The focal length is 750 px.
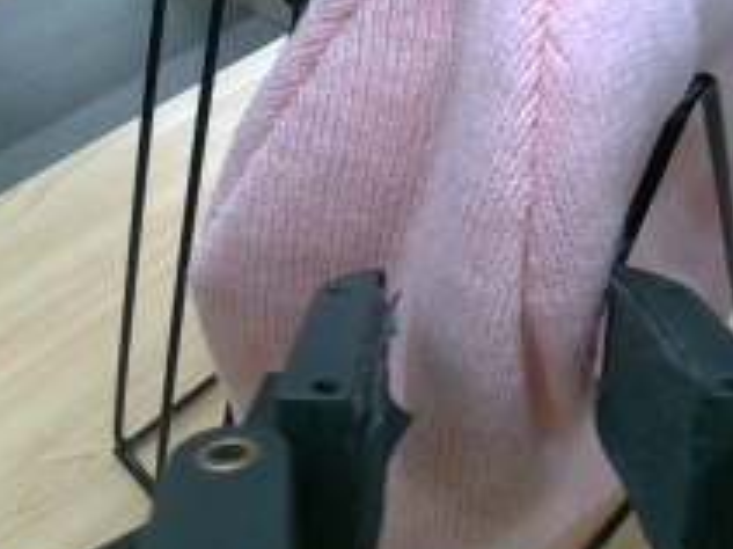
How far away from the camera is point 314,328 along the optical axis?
8.8 cm

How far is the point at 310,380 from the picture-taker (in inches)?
3.01

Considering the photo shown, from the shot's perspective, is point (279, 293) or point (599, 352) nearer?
point (599, 352)

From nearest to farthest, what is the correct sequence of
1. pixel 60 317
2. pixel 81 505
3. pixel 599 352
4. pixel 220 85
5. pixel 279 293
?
pixel 599 352 → pixel 279 293 → pixel 81 505 → pixel 60 317 → pixel 220 85

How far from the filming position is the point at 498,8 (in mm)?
114

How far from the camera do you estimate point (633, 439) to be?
8.8 centimetres

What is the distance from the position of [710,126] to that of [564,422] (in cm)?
7.4

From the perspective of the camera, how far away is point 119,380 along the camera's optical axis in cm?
30.5

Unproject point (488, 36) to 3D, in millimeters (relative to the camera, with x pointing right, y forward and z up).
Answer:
(19, 114, 36)

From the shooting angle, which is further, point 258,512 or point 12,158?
point 12,158

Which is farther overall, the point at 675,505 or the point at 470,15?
the point at 470,15

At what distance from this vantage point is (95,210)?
40.3cm

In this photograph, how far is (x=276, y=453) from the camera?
0.07m

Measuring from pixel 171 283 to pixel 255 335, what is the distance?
0.788 feet

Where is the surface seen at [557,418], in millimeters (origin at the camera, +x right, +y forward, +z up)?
(27, 104, -20)

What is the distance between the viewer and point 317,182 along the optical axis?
129 millimetres

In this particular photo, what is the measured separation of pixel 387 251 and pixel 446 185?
0.01 metres

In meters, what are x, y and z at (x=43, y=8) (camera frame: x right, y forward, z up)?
(-0.784, 1.896, 0.649)

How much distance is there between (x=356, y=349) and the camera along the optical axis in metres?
0.08

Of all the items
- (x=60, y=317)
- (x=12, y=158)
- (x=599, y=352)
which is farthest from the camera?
(x=12, y=158)

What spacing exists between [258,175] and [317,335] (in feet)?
0.17

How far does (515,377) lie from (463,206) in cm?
2.9

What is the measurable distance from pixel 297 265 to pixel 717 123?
88 mm
